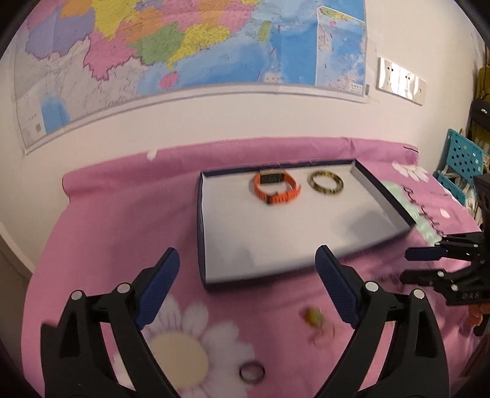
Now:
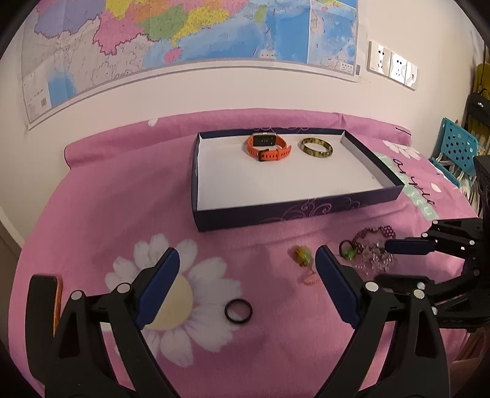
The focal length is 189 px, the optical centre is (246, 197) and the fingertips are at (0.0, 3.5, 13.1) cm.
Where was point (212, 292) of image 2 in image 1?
[226, 355]
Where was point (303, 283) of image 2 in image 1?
[313, 344]
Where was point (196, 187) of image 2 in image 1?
[202, 245]
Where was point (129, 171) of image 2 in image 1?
[130, 214]
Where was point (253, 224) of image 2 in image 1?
[264, 285]
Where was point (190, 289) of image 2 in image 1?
[205, 353]
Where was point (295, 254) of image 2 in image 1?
[306, 316]
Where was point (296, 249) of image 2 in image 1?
[307, 311]
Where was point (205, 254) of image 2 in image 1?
[217, 318]
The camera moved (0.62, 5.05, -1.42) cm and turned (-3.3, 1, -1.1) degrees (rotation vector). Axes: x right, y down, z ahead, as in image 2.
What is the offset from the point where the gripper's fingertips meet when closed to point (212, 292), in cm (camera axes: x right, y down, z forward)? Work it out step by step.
In image 1: (226, 355)
Lens distortion: too large to triangulate
Depth by eye ≈ 14.1 cm
Right of the camera ≈ -2.9 cm
Down from the camera ≈ 8.0 cm
From the fingertips = (right, down, depth) - fingertips = (-2.9, 8.0, 14.1) - (0.0, 3.5, 13.1) = (-2.9, 4.5, 1.0) cm
Between the fingers? no
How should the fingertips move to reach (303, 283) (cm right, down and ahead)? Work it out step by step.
In image 1: (313, 344)
Lens distortion: too large to triangulate
Depth by eye ≈ 14.9 cm
Right of the camera ≈ 5.0 cm
Down from the camera ≈ 7.6 cm
From the fingertips = (right, down, depth) - fingertips = (5.0, 7.6, 14.9) - (0.0, 3.5, 13.1) = (5.0, 4.1, 1.8) cm
Between the fingers? no
